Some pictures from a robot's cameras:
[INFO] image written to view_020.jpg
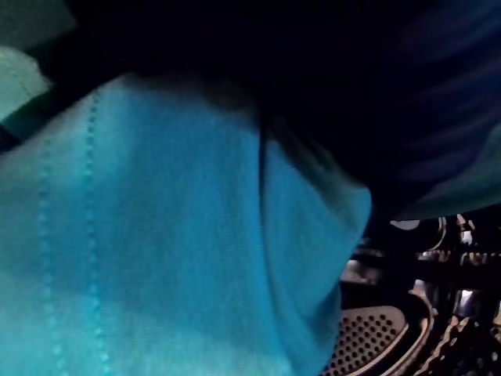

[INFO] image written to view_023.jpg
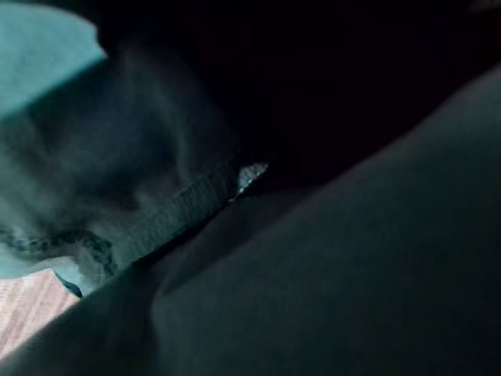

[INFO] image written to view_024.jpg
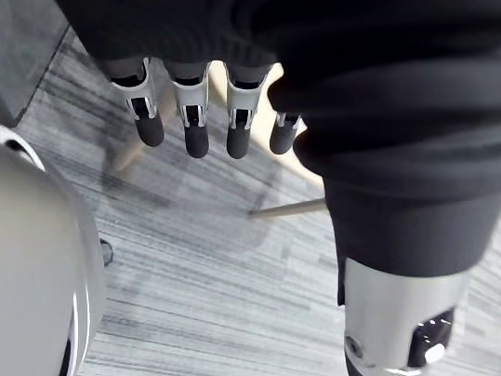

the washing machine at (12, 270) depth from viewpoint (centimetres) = 12.6
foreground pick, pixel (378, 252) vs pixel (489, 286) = pixel (378, 252)
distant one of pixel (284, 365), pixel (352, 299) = pixel (284, 365)
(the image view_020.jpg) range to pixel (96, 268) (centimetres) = 7.0
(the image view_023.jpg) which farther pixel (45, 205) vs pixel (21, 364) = pixel (45, 205)
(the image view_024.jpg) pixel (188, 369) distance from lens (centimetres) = 59.2
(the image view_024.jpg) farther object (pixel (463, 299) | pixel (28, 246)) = pixel (463, 299)
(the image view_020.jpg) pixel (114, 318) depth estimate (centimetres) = 5.3
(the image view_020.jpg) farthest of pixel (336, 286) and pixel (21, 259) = pixel (336, 286)
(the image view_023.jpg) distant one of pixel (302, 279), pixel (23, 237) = pixel (23, 237)
